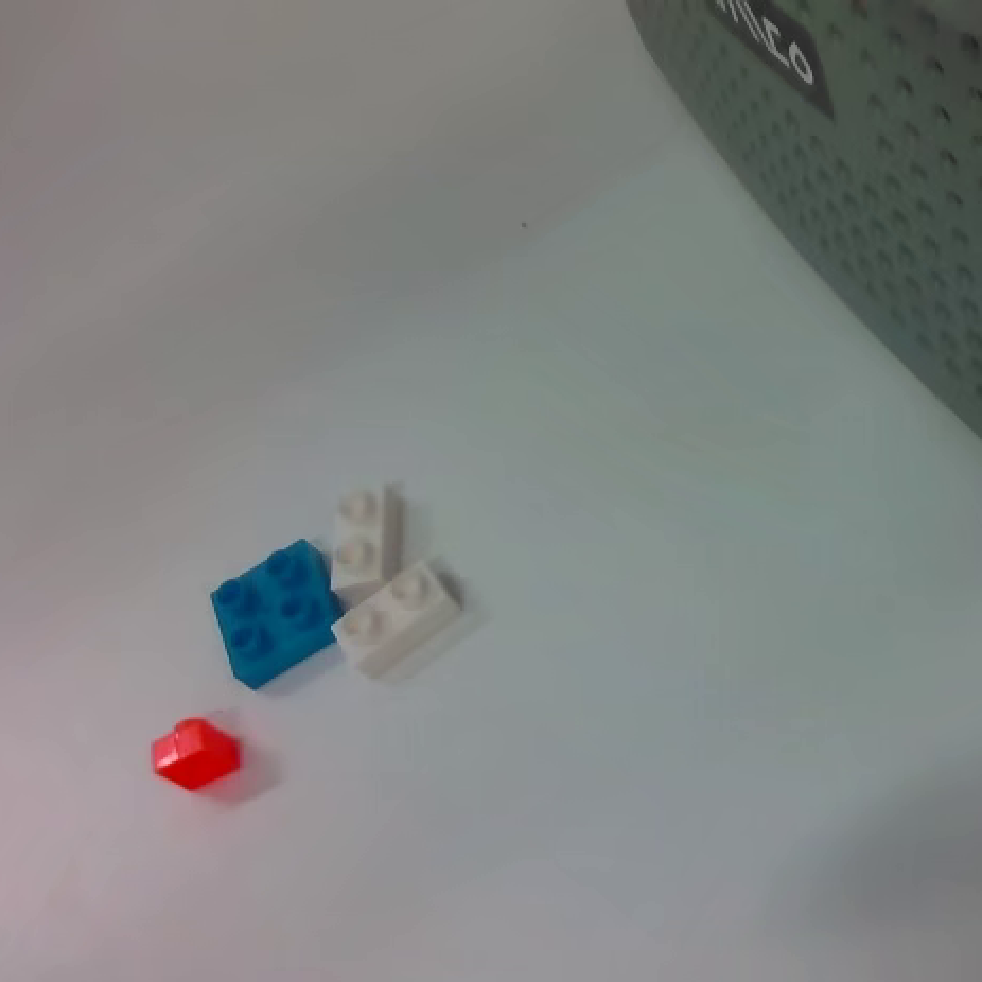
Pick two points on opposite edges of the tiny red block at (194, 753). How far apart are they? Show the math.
Real size ≈ 1.8 cm
Edges: (178, 722), (208, 781)
Size in the image = √((208 − 178)² + (781 − 722)²) = 66 px
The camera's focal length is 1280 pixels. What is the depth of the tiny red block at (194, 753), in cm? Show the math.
Depth = focal length × real size ÷ size in the image = 1280 × 1.8 ÷ 66 = 34.9 cm
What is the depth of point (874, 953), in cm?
27.2
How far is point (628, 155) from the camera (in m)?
0.41
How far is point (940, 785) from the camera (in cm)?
28.4
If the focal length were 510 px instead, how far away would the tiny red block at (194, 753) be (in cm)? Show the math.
Depth = focal length × real size ÷ size in the image = 510 × 1.8 ÷ 66 = 13.9 cm
